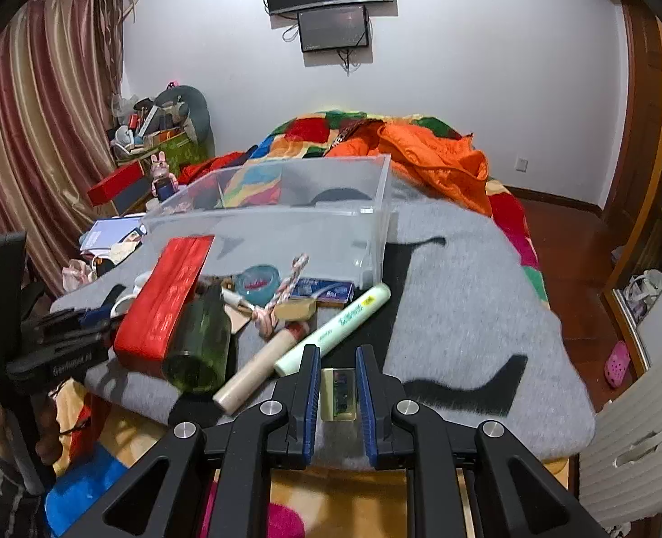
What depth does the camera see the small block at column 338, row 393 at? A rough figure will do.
104 mm.
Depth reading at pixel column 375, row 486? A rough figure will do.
139 mm.
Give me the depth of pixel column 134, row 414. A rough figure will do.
169 mm.
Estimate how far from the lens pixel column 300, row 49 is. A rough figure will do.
1339 mm.
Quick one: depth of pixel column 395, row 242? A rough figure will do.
290 mm.
